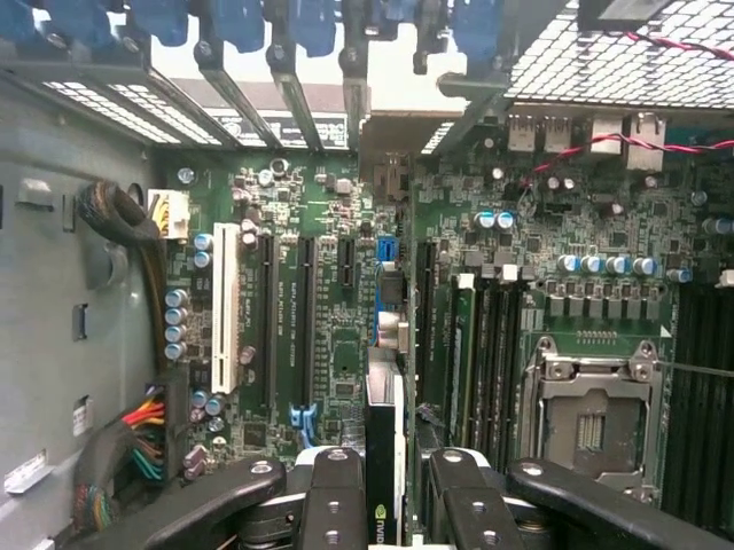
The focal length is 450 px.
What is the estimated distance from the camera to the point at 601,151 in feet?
0.68

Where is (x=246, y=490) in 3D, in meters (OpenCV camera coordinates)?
(-0.024, 0.043, 0.091)

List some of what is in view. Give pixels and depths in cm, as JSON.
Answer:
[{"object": "green motherboard", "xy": [333, 344], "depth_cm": 24.1}, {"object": "processor socket", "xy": [591, 418], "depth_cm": 24.4}, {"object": "gpu", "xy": [383, 460], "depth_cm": 12.3}]

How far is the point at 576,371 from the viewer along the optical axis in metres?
0.24

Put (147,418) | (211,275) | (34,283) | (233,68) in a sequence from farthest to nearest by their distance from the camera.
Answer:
1. (211,275)
2. (147,418)
3. (34,283)
4. (233,68)

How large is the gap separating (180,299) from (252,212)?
5.8 centimetres

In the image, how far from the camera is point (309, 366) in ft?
0.78

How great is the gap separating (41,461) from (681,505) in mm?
310

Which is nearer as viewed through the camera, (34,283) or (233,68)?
(233,68)

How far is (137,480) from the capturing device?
0.21m

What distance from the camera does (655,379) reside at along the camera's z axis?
243 mm

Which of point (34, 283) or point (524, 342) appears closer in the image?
point (34, 283)

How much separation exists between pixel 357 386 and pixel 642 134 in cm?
18.6

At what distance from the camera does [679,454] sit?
24.7 cm

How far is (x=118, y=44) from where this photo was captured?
123 mm

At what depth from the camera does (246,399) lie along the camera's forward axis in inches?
9.52

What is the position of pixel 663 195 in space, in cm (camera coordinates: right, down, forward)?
(15.9, -4.5, 23.8)
